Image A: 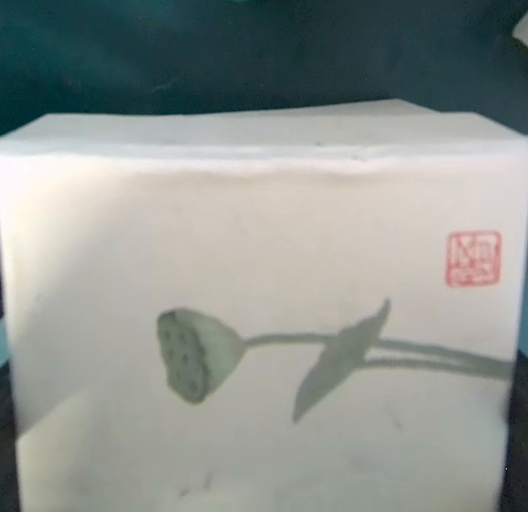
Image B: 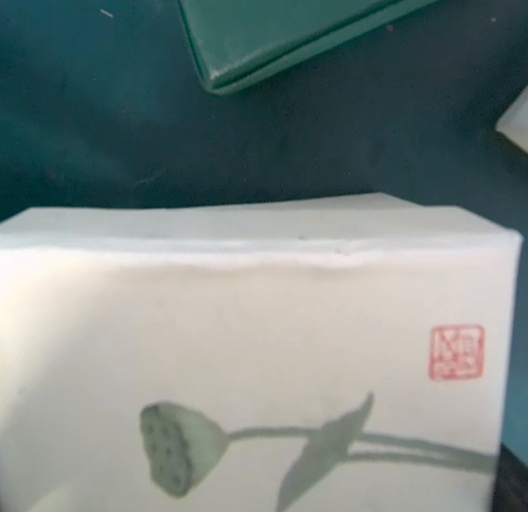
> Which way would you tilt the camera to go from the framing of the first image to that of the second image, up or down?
up
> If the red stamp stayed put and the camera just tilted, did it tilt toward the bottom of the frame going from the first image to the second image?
no
